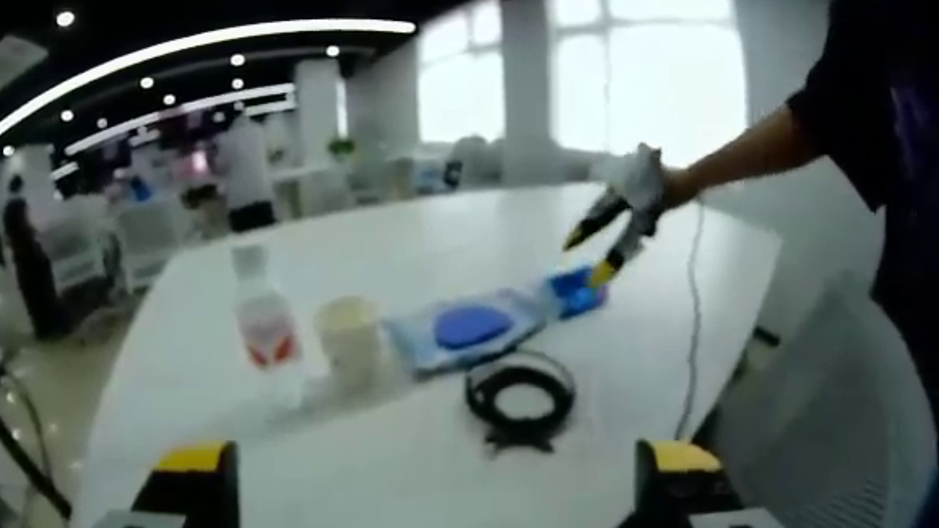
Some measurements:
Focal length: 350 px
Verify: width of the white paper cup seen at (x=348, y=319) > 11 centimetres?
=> No
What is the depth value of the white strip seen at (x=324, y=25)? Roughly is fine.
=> 336 centimetres
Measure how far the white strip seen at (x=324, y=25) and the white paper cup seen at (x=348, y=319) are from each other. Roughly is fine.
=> 497 centimetres
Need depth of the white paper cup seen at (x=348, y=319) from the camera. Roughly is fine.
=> 35 centimetres
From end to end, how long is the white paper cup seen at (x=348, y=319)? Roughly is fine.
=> 10 centimetres
